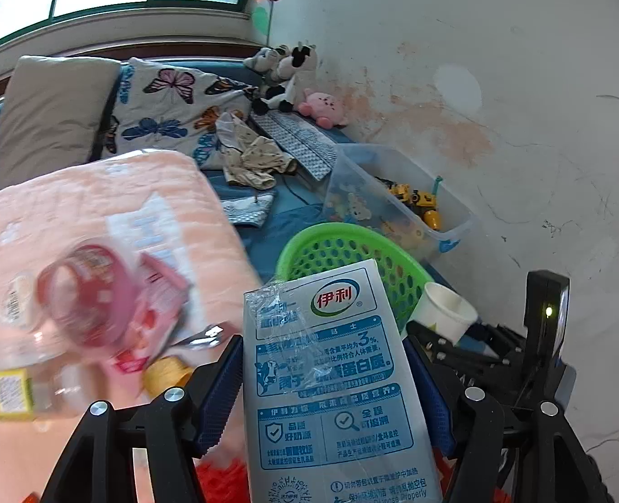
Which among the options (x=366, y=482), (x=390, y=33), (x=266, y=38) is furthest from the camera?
(x=266, y=38)

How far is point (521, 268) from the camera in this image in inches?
27.59

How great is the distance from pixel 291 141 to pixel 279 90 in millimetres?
297

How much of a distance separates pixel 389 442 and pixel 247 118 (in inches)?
50.47

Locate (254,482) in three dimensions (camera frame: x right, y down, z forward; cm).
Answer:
(-1.9, 7.6, 6.8)

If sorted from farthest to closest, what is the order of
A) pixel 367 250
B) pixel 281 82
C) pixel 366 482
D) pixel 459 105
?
pixel 281 82
pixel 459 105
pixel 367 250
pixel 366 482

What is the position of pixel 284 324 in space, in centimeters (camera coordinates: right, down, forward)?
(-1.1, 3.0, 11.4)

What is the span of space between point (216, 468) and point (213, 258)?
227 mm

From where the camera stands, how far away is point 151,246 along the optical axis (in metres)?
0.30

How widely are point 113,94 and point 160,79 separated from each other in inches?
7.77

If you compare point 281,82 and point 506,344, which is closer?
point 506,344

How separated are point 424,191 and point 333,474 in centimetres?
96.0

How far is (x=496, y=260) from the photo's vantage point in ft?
2.52

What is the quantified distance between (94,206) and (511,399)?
19.89 inches

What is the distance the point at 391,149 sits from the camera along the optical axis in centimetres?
96.4

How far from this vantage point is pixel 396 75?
2.802ft

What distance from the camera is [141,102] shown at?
0.79 m

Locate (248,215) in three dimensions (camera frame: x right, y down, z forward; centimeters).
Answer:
(-18.0, -10.7, 81.3)

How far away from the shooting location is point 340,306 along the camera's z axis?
0.11 m

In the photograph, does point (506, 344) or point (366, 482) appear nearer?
point (366, 482)

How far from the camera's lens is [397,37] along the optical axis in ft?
2.58

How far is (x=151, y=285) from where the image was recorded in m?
0.22

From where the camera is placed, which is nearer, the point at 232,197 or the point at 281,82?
the point at 232,197
